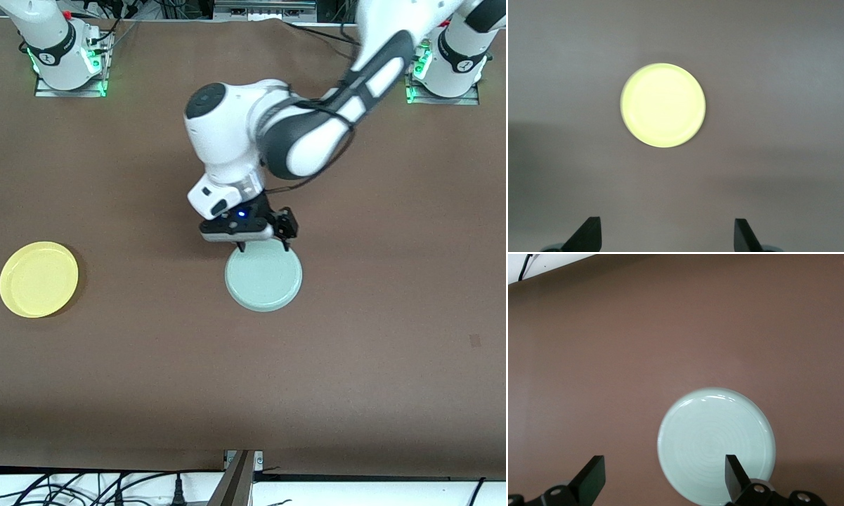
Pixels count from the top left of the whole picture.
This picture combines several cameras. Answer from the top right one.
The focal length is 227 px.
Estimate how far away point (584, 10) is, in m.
0.482
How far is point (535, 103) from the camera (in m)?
0.521
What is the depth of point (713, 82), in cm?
51.0
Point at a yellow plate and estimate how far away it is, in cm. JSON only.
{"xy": [663, 105], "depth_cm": 51.5}
